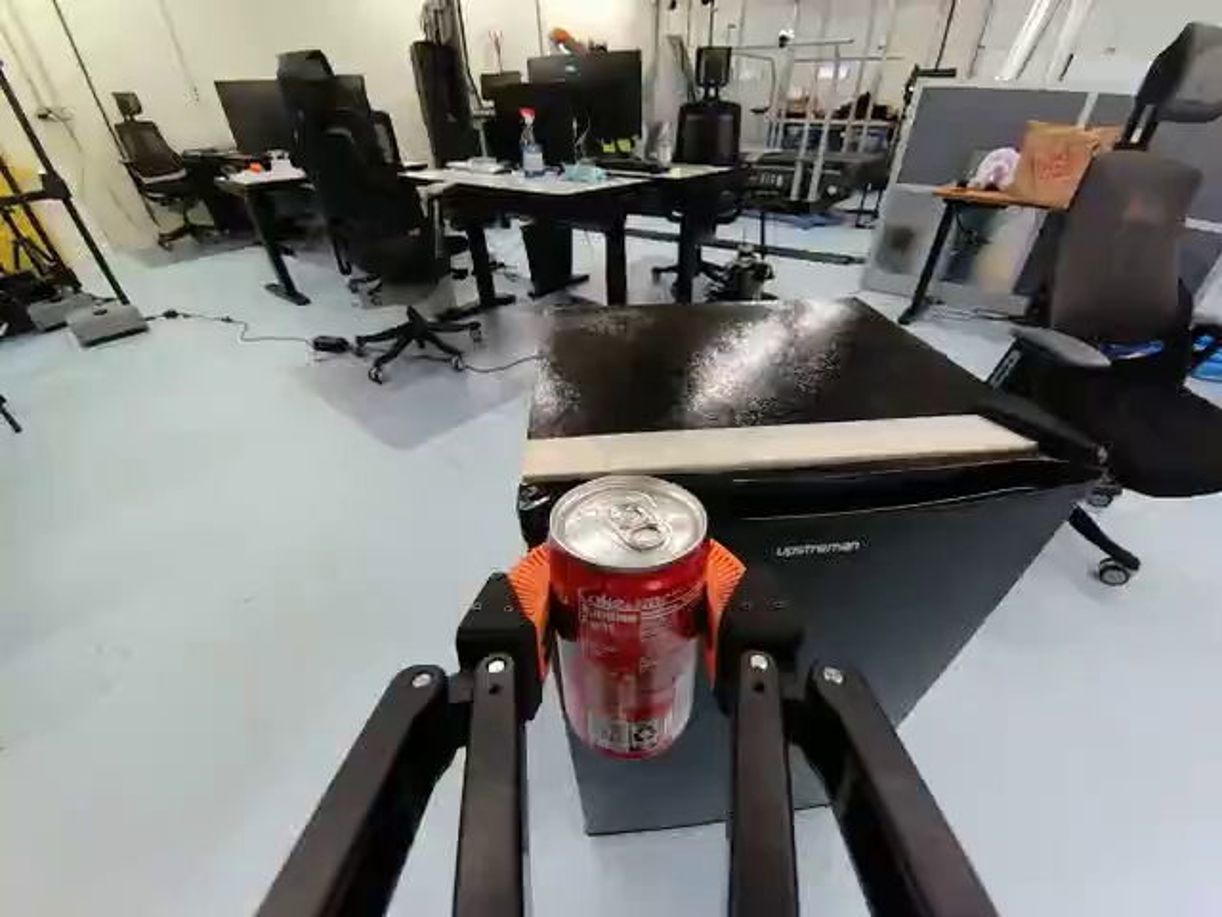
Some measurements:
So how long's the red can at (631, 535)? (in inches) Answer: About 4.2 in.
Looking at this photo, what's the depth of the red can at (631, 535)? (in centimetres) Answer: About 14.4 cm.
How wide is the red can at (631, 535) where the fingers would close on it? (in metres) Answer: About 0.046 m.
